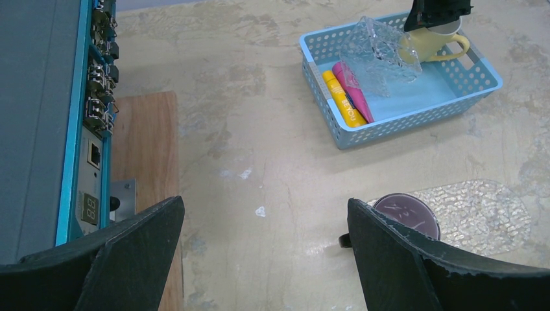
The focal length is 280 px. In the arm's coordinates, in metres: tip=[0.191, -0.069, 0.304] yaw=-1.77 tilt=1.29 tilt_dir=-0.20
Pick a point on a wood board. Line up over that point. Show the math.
Wood board: pixel (144, 157)
Where the gripper would land: (274, 259)
Offset right in the image ≈ -0.222 m
Offset up in the image ≈ 0.162 m
Image right, in the arm's axes = (cos(yaw), sin(yaw)) = (cos(-1.77), sin(-1.77)) = (-0.198, -0.980)
Image up, in the arm's axes = (-sin(yaw), cos(yaw)) = (0.980, -0.198)
Move = offset right × image right + offset up × image up = -0.222 × (-0.198, -0.980) + 0.162 × (0.980, -0.198) = (0.203, 0.185) m
Goal = tip + move = (0.191, -0.069) + (0.203, 0.185) = (0.394, 0.116) m
Distance to move = √(0.203² + 0.185²) = 0.275 m
Already lined up (within 0.02 m)? 0.275 ≥ 0.02, so no
